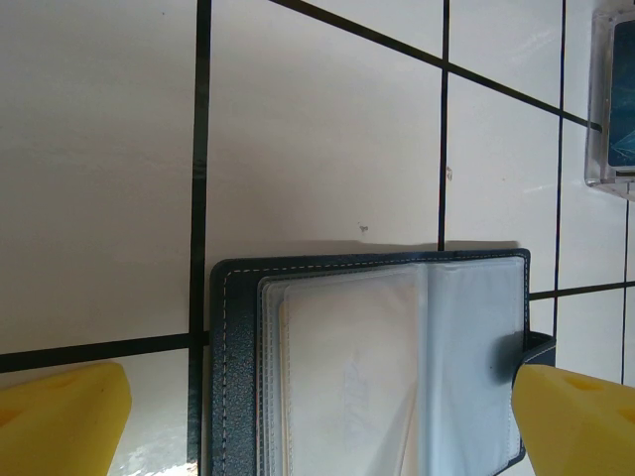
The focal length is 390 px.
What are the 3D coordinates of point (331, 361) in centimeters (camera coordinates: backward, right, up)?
(-11.9, 0.5, -3.7)

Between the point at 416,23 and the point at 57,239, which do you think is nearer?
the point at 57,239

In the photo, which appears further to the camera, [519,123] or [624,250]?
[624,250]

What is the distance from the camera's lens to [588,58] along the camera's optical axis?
0.233 metres

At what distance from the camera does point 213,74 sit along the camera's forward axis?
4.19 inches

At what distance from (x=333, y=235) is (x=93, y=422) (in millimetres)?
82

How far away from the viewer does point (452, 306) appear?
152 millimetres

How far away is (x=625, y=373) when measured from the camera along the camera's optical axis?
0.900 feet

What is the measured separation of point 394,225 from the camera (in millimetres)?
145

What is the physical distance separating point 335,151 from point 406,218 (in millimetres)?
40

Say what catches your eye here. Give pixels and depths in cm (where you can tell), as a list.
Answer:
- clear tray [605,99]
- card holder [238,377]: 10.5 cm
- pale card [347,377]: 12.2 cm

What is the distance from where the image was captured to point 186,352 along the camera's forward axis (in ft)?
0.340

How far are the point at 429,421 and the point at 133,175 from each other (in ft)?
0.426

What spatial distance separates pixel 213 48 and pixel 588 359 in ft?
0.887

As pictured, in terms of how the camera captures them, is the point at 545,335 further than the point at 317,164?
Yes

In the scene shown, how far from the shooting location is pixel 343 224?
0.132 metres

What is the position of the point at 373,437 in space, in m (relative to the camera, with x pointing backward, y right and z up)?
(-0.128, 0.019, -0.065)

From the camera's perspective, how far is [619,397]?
0.238ft
